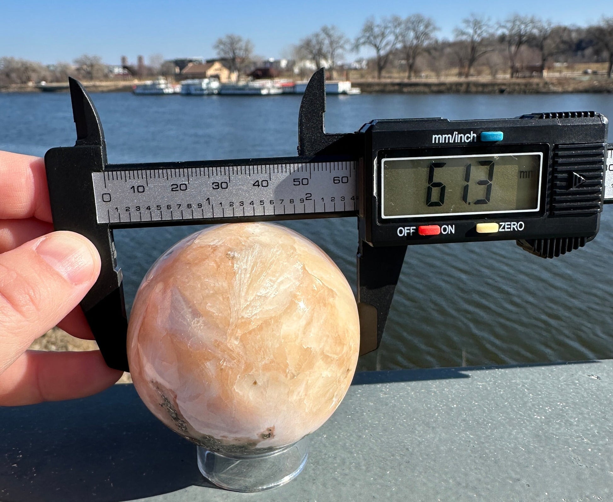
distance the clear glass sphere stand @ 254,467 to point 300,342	2 in
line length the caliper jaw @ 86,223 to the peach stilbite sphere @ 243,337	2 in
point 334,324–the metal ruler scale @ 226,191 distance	2 in
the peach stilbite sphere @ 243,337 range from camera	7 in
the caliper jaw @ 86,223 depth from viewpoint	8 in
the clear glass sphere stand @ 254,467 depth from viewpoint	8 in
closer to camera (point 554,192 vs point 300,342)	point 300,342
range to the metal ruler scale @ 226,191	8 in
